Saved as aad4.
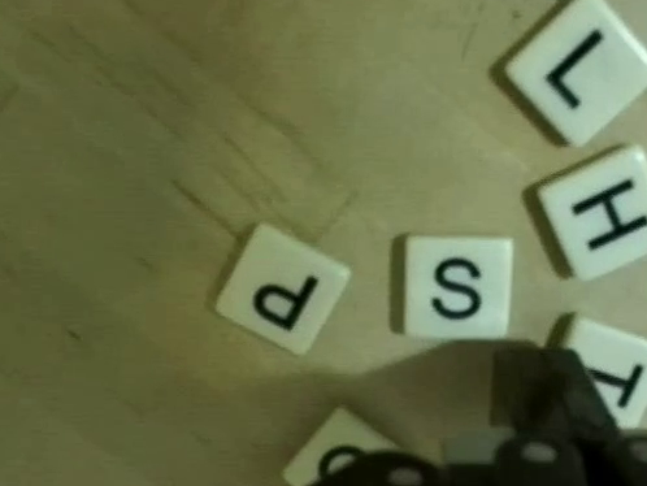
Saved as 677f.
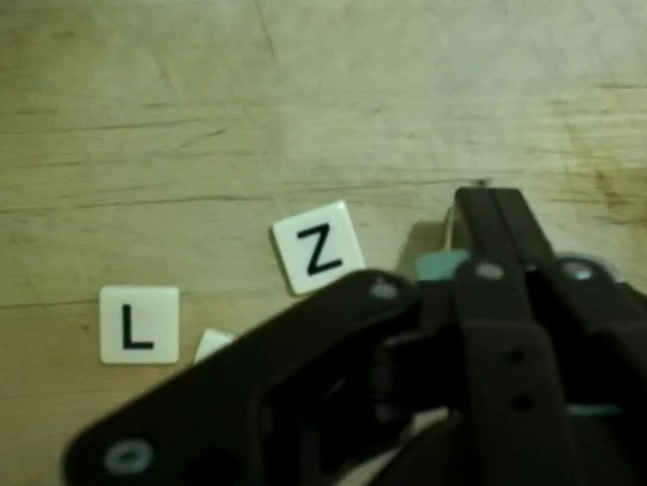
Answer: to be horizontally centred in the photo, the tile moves right.
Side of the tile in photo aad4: right.
